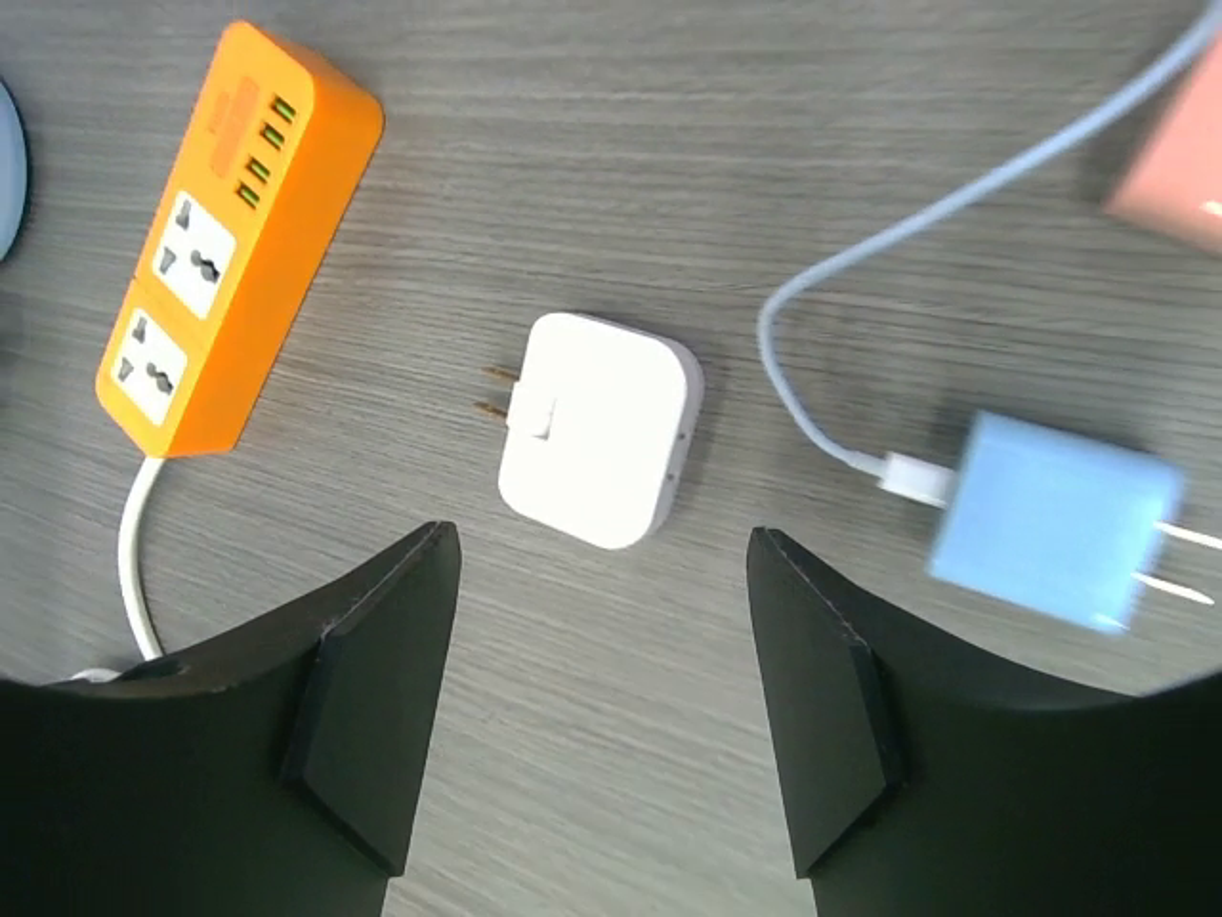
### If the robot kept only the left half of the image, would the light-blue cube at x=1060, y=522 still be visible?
no

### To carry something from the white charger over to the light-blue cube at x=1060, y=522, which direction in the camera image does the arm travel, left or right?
right

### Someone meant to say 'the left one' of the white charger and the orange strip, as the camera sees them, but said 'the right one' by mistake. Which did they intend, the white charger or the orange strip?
the orange strip

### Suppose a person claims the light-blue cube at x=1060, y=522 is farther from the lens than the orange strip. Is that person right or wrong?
wrong

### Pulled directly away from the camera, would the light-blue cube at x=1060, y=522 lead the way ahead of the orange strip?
no

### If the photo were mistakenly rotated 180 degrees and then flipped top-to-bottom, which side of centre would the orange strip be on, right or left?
right

